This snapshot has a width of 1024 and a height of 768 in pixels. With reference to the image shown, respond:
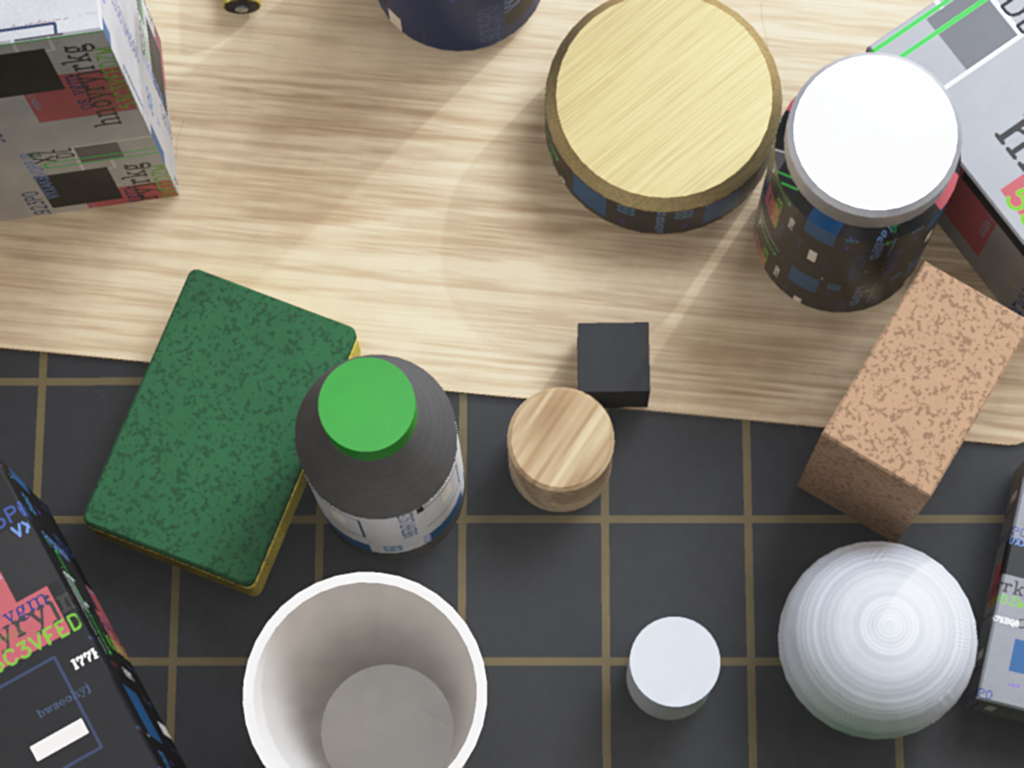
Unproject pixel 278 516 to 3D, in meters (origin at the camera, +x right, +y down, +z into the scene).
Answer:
(-0.081, 0.046, 0.869)

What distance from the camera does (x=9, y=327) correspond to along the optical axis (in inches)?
36.01

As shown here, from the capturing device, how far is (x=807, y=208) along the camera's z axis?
82.1cm

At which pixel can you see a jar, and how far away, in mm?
(857, 181), 804 mm

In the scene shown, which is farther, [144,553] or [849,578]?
[144,553]

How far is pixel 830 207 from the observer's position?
807mm

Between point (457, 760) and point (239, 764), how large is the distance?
0.456ft

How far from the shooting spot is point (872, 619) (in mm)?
820

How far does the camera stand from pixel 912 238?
831 millimetres

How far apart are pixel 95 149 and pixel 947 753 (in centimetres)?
36.2

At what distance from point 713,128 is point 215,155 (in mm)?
185

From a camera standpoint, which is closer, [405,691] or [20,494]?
[20,494]

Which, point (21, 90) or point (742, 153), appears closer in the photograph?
point (21, 90)

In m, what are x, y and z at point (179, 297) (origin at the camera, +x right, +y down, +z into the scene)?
(-0.118, -0.031, 0.889)

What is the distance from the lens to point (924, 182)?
804 millimetres

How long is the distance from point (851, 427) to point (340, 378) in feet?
0.552

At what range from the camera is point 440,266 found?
3.011ft

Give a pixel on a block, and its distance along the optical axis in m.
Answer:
(614, 363), 0.882 m

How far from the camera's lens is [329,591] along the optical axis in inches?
30.72
